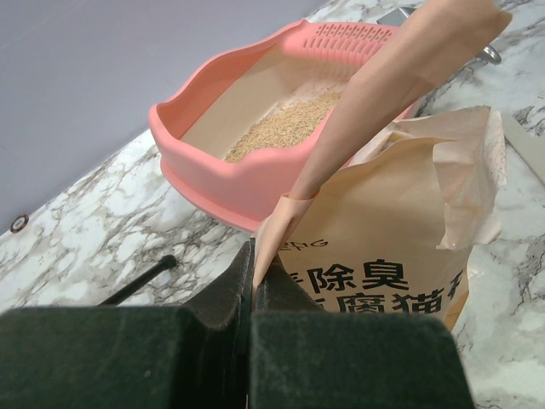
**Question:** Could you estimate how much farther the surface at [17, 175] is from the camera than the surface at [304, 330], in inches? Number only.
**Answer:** 23.1

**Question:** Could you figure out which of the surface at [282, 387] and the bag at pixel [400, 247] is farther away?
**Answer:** bag at pixel [400, 247]

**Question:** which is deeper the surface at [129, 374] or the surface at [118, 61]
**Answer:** surface at [118, 61]

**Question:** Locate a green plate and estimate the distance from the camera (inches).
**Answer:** No green plate visible

